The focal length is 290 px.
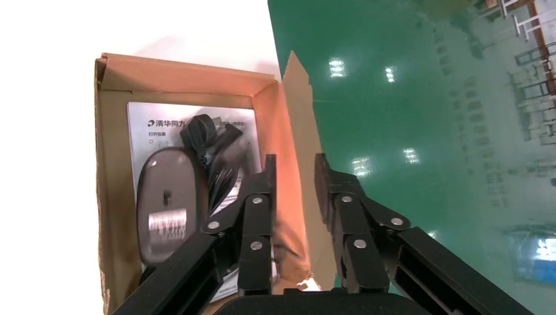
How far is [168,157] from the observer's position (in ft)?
0.800

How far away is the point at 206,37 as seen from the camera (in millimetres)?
331

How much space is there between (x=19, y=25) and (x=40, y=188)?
0.133m

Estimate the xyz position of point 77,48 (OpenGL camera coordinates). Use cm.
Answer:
(-18.2, 10.0, -25.4)

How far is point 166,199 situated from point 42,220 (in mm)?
101

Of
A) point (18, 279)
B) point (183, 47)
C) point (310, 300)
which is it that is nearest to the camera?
point (310, 300)

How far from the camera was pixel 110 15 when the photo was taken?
271mm

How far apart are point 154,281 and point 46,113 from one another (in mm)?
240

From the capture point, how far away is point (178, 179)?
24.2cm

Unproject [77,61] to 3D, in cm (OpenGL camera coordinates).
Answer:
(-18.1, 8.9, -25.3)

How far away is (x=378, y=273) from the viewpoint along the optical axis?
0.076 m

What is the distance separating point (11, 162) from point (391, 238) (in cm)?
27.8

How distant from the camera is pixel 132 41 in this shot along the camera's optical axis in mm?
281

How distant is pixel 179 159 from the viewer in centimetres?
24.6

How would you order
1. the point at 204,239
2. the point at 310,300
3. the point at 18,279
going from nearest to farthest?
the point at 310,300, the point at 204,239, the point at 18,279

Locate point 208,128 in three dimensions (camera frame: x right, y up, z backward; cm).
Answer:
(-6.8, 3.1, -27.5)

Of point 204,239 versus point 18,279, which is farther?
point 18,279

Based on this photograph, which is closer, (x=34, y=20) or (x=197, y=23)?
(x=34, y=20)

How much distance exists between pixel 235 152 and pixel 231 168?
20 millimetres

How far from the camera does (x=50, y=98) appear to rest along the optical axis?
24.0 centimetres

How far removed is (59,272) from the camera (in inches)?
9.17

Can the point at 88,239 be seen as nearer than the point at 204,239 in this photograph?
No
